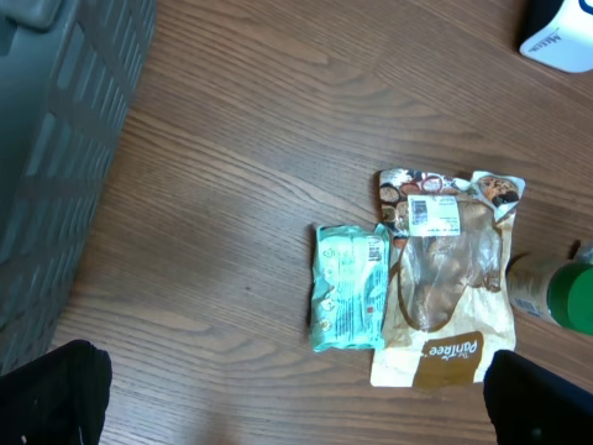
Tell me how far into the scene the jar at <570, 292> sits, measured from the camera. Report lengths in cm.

36.2

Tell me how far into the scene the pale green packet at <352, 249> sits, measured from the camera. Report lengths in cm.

38.2

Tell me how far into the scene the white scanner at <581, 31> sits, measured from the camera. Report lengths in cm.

37.9

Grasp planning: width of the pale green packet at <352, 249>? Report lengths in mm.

69

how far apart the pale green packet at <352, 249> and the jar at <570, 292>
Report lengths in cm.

20.1

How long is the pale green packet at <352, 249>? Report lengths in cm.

11.4

